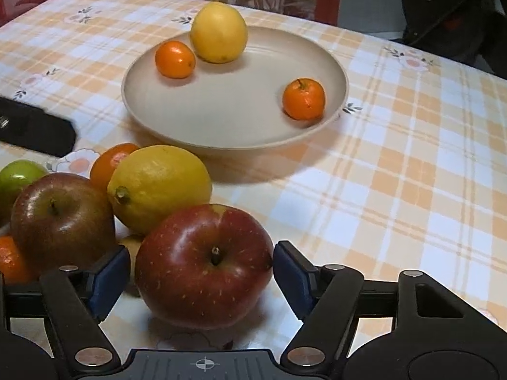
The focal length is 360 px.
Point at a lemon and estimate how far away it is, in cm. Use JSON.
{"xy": [157, 180], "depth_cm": 18.7}
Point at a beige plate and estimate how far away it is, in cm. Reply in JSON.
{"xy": [226, 106], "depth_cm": 30.6}
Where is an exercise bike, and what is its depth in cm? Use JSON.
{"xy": [462, 8], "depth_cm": 87.8}
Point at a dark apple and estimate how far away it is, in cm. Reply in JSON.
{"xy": [63, 222], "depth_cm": 17.5}
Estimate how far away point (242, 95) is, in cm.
31.5
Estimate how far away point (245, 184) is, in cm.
24.9
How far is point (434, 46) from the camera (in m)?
1.087
